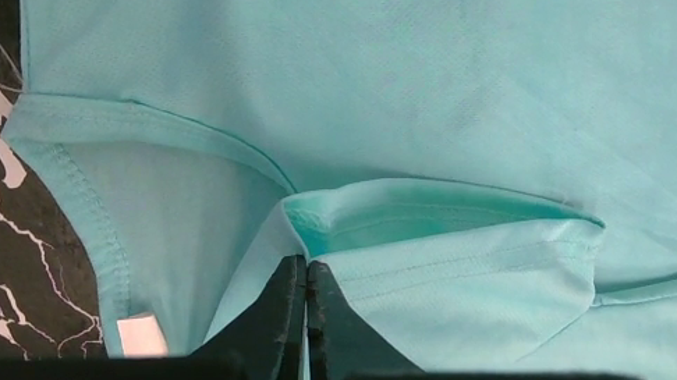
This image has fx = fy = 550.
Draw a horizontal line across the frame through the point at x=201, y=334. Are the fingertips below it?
No.
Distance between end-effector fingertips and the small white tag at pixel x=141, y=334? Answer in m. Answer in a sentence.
The small white tag at pixel x=141, y=334 is located 0.097 m from the end effector's fingertips.
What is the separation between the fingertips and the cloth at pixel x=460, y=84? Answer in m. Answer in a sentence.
The straight-line distance between the gripper tips and the cloth at pixel x=460, y=84 is 0.096 m.
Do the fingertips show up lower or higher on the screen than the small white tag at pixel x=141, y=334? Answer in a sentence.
The fingertips are higher in the 2D image.
